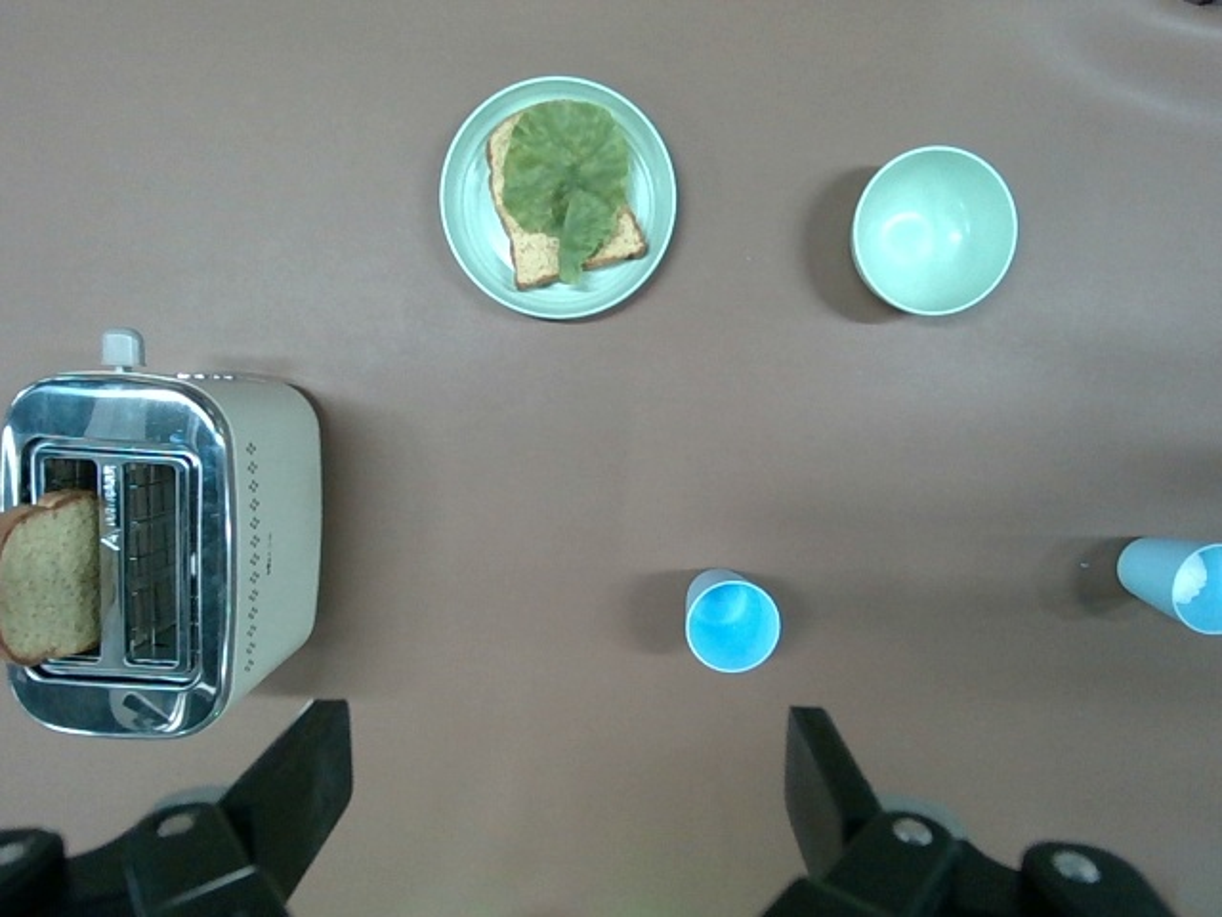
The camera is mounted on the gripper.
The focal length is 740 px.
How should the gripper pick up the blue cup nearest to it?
Grip it gently around its sides and keep it upright while lifting.

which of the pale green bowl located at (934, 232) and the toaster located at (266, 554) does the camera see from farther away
pale green bowl

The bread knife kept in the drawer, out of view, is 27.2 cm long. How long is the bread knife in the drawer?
The bread knife is 27.2 cm long.

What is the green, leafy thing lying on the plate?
A lettuce leaf

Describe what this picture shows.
A robot gripper is above a brownish-grey surface holding a toaster with bread in it, a plate with bread and a green leaf, a pale green bowl and two blue cups.

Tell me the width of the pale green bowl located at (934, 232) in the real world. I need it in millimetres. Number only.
137

